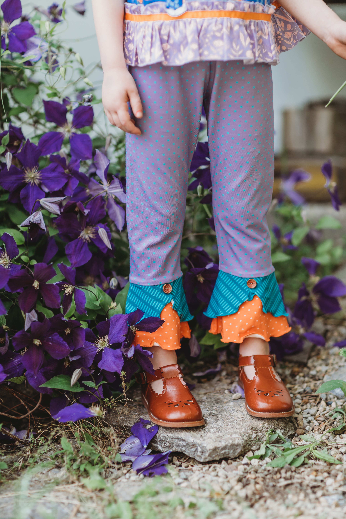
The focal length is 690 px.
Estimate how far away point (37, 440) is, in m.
0.899
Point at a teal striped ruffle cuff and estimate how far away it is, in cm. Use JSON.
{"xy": [242, 293], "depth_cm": 94.8}
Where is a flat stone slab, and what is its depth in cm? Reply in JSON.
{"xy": [217, 426], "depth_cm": 90.6}
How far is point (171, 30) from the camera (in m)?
0.843
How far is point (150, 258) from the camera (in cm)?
92.1
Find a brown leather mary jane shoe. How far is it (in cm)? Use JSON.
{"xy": [170, 399], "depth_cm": 91.4}
